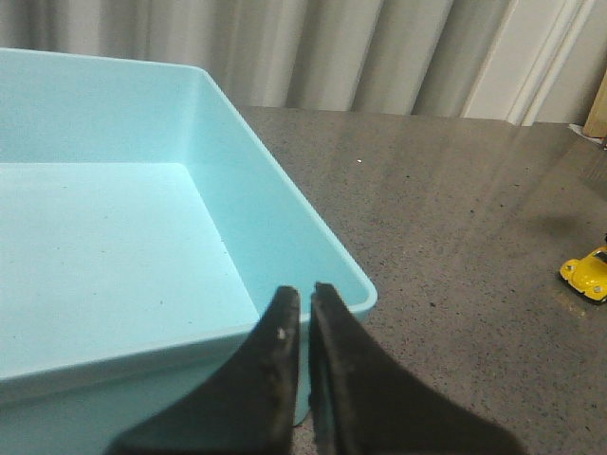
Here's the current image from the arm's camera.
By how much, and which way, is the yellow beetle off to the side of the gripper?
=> Estimate: 28 centimetres to the right.
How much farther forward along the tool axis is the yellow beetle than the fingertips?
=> The yellow beetle: 31 centimetres.
